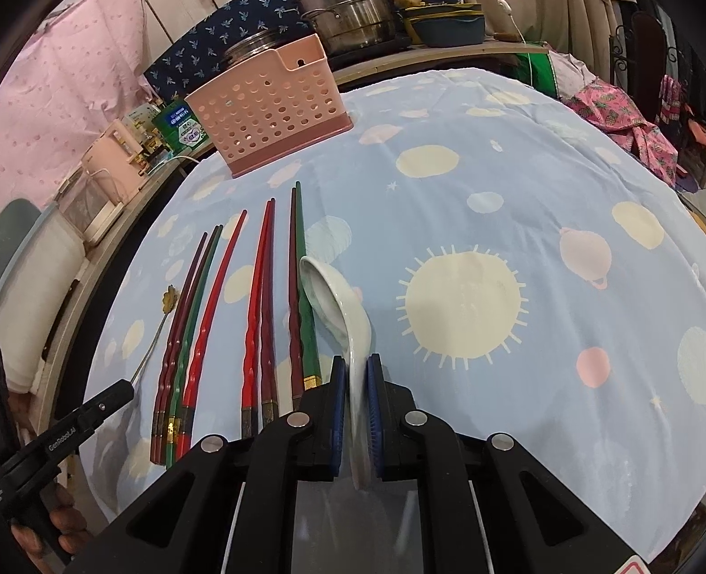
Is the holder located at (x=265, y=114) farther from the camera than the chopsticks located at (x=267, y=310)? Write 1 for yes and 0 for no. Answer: 1
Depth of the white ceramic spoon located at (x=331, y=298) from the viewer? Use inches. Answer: It's 5.7 inches away.
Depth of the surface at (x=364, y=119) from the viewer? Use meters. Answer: The depth is 0.314 meters.
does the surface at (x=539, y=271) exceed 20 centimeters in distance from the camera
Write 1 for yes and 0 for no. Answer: 0
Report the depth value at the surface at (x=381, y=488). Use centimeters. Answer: Roughly 9.2 centimeters.
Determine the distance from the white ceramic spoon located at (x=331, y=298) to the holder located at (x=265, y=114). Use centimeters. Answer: Roughly 28.2 centimeters.
